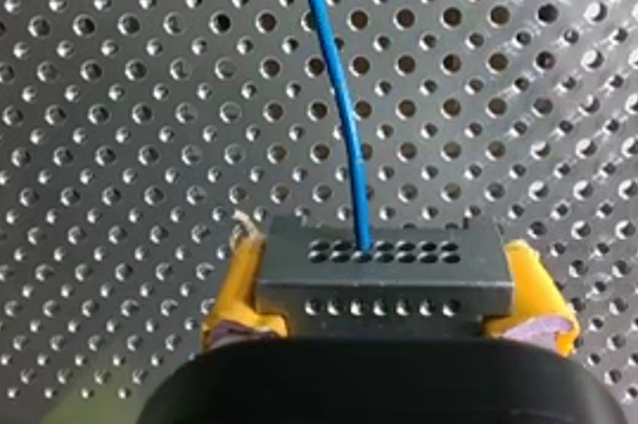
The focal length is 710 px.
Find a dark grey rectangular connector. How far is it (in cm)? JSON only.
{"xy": [423, 287], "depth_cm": 12.4}
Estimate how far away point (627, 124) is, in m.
0.32
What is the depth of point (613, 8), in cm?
30.1
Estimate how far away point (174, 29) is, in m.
0.32
